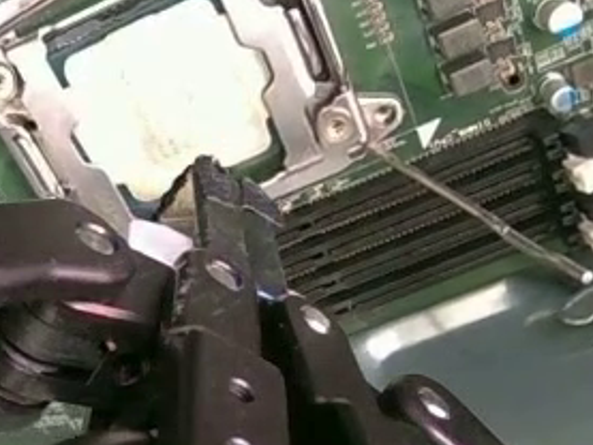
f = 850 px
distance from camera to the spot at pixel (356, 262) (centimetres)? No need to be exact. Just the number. 24
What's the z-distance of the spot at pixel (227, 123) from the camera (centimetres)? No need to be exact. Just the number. 21
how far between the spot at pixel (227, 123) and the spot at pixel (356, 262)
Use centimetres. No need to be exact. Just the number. 6
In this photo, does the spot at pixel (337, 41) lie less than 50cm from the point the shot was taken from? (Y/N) Y.
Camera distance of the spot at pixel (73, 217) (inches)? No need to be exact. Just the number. 4
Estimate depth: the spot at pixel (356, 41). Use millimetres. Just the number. 212
